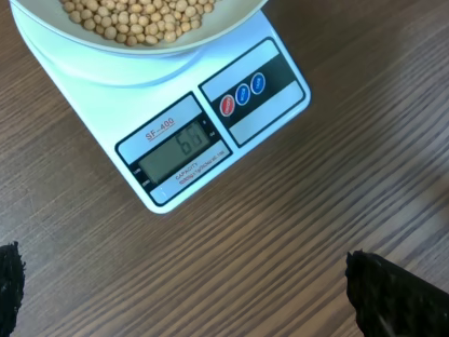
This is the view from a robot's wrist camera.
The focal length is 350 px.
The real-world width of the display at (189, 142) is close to 20 millimetres.
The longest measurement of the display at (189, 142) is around 51 millimetres.
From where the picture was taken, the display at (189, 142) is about 251 millimetres away.
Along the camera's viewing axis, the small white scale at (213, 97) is 252 millimetres out.
